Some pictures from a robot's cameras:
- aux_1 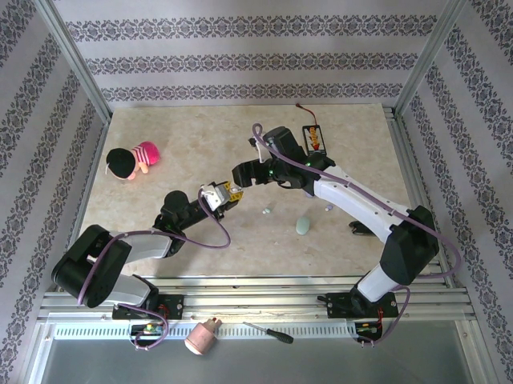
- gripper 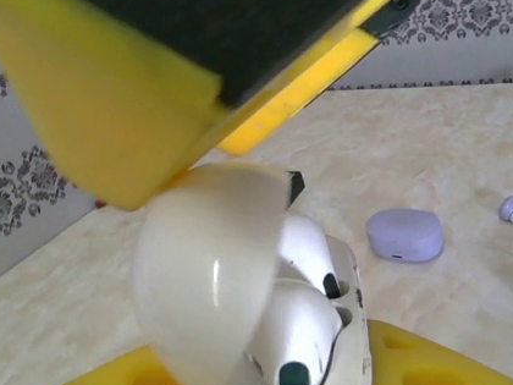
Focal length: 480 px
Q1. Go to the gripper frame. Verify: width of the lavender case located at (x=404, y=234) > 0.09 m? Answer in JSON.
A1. {"answer": false}

